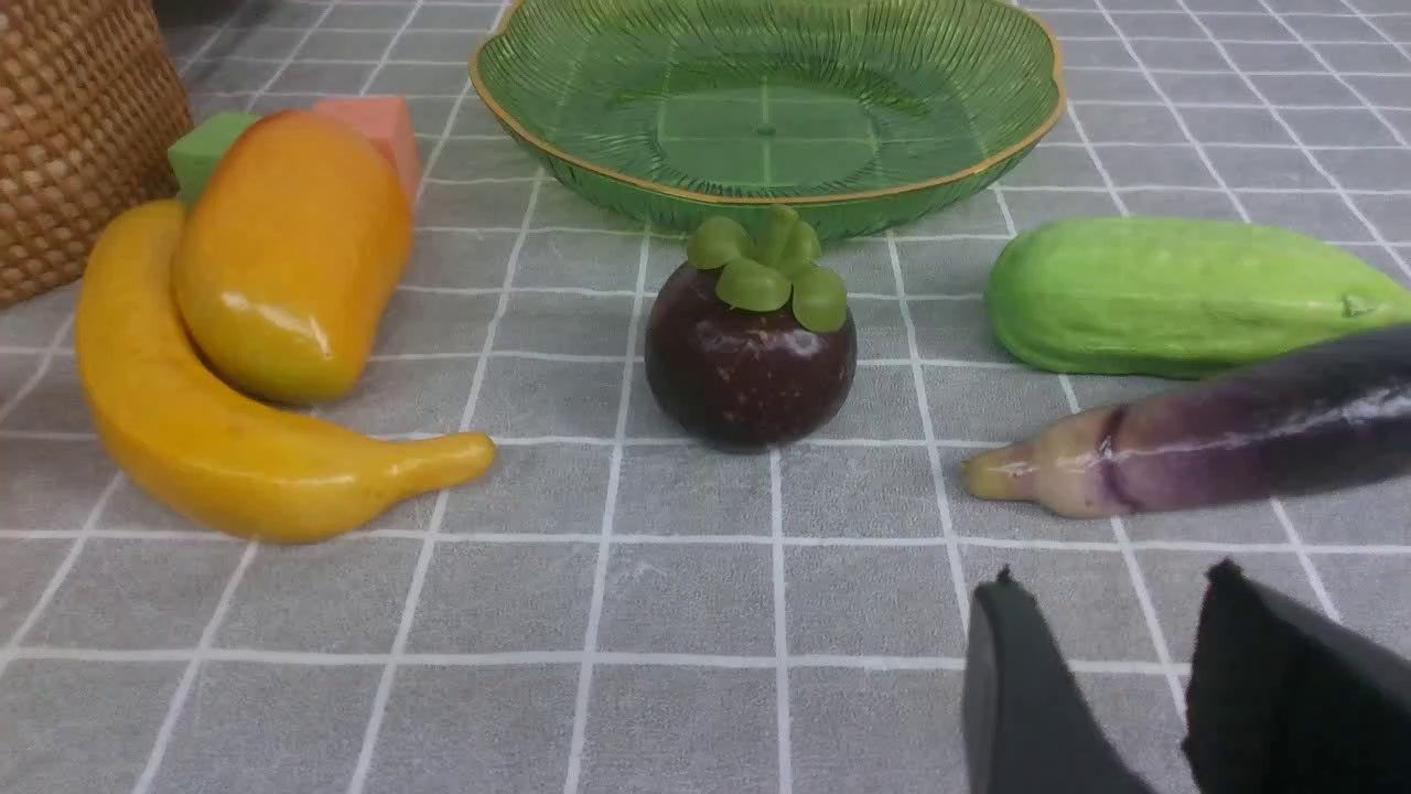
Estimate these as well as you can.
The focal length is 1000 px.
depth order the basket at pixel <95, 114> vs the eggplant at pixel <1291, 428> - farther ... the basket
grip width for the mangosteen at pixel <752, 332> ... 2.3 in
